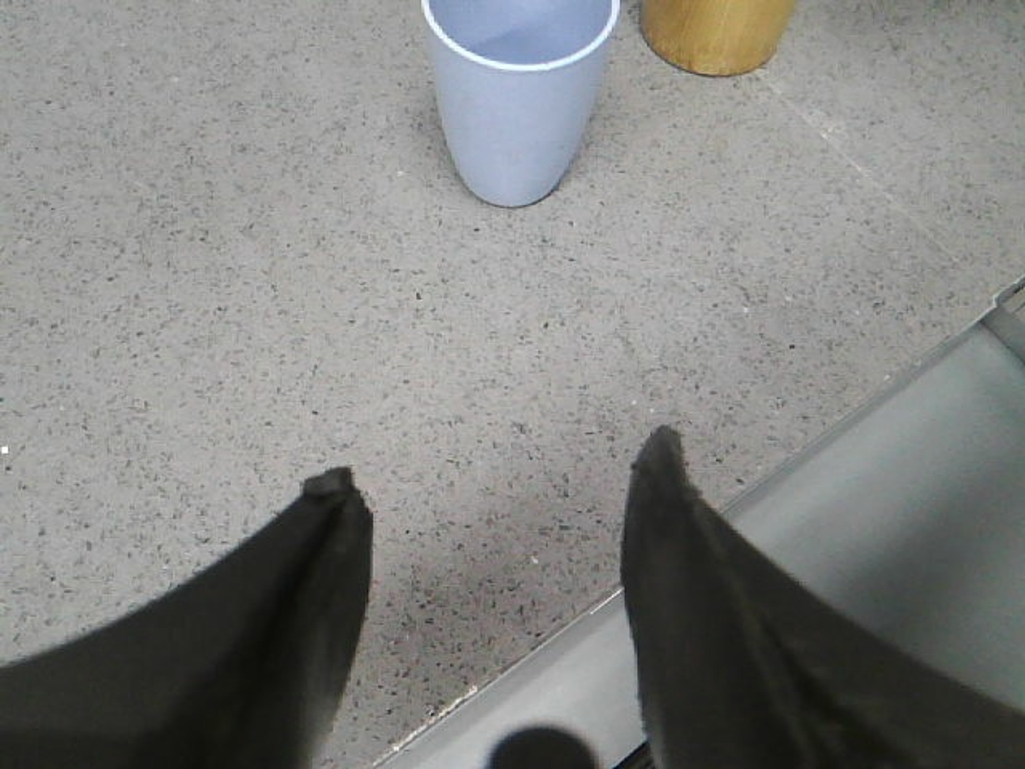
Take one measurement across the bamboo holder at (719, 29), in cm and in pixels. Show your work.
Actual size ≈ 7.3 cm
Opposite edges: (644, 38), (780, 38)
Size in the image = 780 - 644 = 136 px
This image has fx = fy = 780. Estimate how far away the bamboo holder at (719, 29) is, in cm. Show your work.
Depth = focal length · actual size / size in the image = 780 · 7.3 / 136 = 41.9 cm
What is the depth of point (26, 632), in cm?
30.0
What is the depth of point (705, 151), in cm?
41.8
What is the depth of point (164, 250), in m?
0.377
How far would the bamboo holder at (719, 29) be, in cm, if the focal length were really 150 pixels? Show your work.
Depth = focal length · actual size / size in the image = 150 · 7.3 / 136 = 8.1 cm
